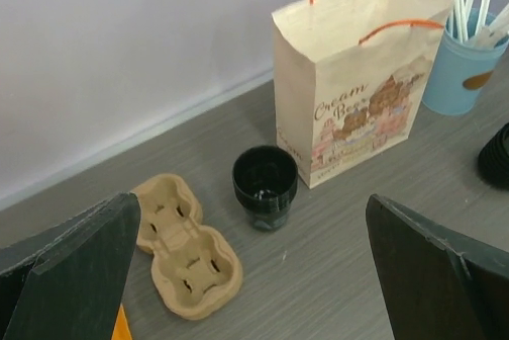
Which horizontal side of the robot's hand does the bag at (354, 48) occupy in the photo?
right

Which horizontal direction does the bag at (354, 48) take toward the black cup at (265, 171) in this image, right or left?
left

Toward the black cup, does the bag at (354, 48) need to move up or down in the image?
down

would the gripper's fingertips end up beyond the bag at (354, 48) after going 0.8 meters forward? Yes or no?
yes

